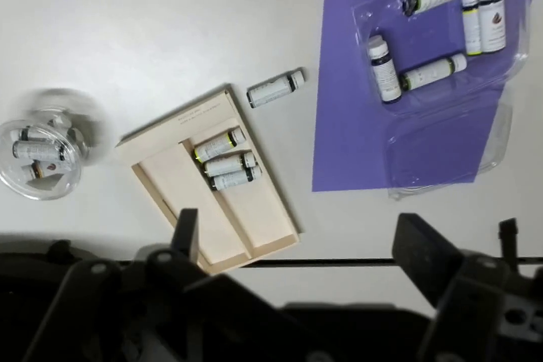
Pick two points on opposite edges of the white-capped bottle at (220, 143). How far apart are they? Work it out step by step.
Real span ≈ 8.0 cm
Endpoints: (194, 157), (243, 133)
Span in the image = √((243 − 194)² + (157 − 133)²) = 55 px
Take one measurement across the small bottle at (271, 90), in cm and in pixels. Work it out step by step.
Real span ≈ 8.0 cm
Endpoints: (248, 101), (303, 76)
Span in the image = √((303 − 248)² + (101 − 76)²) = 60 px
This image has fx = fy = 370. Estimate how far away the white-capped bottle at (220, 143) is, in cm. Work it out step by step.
Distance = focal length × real span / span in the image = 370 × 8.0 / 55 = 53.8 cm
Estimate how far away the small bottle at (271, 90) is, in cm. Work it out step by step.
Distance = focal length × real span / span in the image = 370 × 8.0 / 60 = 49.3 cm
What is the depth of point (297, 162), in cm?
57.3
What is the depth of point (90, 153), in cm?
56.5
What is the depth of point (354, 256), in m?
0.672
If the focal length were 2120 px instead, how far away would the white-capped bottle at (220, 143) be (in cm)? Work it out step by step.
Distance = focal length × real span / span in the image = 2120 × 8.0 / 55 = 308.4 cm
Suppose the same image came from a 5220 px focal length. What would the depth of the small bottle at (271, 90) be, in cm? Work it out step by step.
Distance = focal length × real span / span in the image = 5220 × 8.0 / 60 = 696.0 cm
